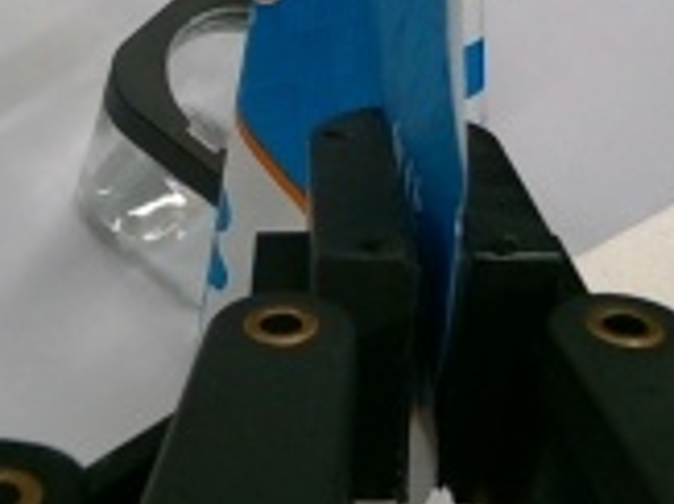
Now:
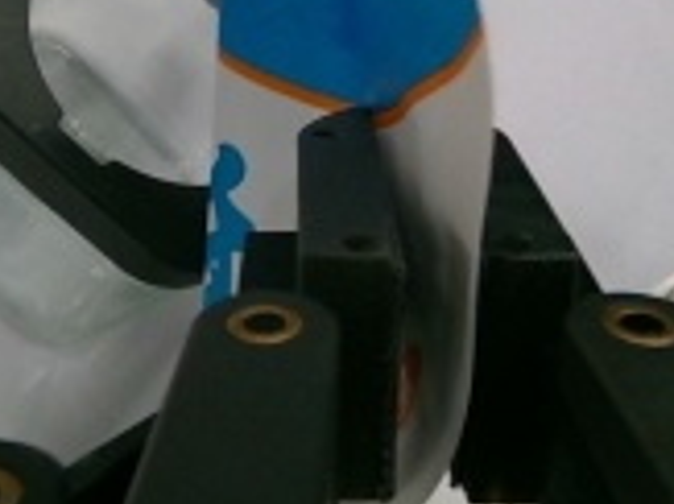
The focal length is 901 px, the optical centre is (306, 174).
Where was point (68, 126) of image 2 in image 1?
[196, 131]
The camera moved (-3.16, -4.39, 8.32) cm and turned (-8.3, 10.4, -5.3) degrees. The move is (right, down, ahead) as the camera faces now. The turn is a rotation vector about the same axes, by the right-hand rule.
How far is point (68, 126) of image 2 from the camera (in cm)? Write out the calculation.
In image 1: (196, 131)
Lens distortion: small
Without the rotation = (196, 131) rotated by (8.3, -10.4, 5.3) degrees = (32, -25)
Disparity in y = -25 − 126 = -151 px
Pixels from centre = -25 − 174 = -199 px
Depth = (focal length × move down − pixels from centre × move ahead) ÷ disparity = (901 × (-4.39) − (-199) × 8.32) ÷ (-151) = (-3955.39 − (-1655.68)) ÷ (-151) = -2299.71 ÷ (-151) = 15.2 cm
